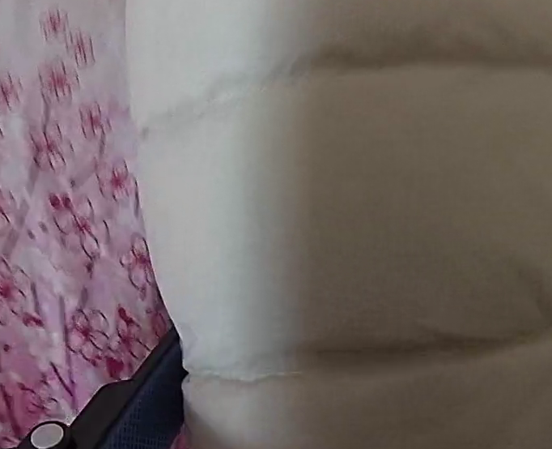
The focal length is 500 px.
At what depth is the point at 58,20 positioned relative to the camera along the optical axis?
0.17m

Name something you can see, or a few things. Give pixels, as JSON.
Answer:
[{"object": "jacket", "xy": [406, 160]}]

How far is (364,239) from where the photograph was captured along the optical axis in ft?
0.27

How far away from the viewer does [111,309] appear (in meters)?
0.15

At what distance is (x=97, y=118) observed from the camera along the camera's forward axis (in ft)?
0.57

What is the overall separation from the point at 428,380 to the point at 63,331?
11.1 cm

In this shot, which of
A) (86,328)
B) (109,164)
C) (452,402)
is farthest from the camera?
(109,164)

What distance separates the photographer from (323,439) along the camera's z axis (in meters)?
0.08

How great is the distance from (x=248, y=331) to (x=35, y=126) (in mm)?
119

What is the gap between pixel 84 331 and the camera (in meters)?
0.15

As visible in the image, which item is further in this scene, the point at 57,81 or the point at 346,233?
the point at 57,81

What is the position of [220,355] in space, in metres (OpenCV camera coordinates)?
(-0.011, 0.024, 0.091)

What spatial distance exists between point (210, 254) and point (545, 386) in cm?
6.7

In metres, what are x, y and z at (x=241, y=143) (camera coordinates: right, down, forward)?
(-0.006, -0.014, 0.088)

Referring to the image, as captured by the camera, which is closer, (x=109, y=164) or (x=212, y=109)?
(x=212, y=109)

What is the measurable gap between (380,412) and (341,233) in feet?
0.10

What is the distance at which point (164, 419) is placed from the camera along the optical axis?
100 mm

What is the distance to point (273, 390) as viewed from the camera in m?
0.09
